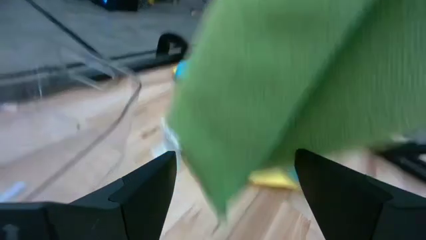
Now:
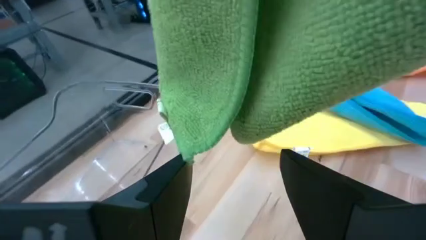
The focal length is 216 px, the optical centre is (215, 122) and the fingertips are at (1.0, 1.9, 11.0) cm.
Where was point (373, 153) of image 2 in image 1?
[280, 191]
